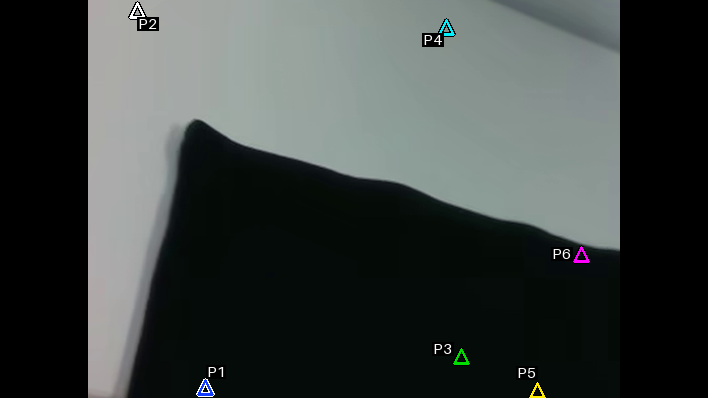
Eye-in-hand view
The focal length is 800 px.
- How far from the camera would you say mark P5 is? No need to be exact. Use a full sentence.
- In this image, the depth of mark P5 is roughly 37 cm.
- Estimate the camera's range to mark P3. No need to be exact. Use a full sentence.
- Looking through the camera, mark P3 is about 36 cm away.
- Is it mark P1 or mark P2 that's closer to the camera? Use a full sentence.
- Of mark P1 and mark P2, the one in front from the camera's view is mark P1.
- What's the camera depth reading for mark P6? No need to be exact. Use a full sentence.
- The depth of mark P6 is 47 cm.
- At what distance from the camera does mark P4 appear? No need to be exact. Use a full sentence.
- Measured from the camera, mark P4 is 65 cm away.
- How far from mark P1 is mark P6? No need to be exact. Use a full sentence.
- From mark P6 to mark P1 it is 26 cm.
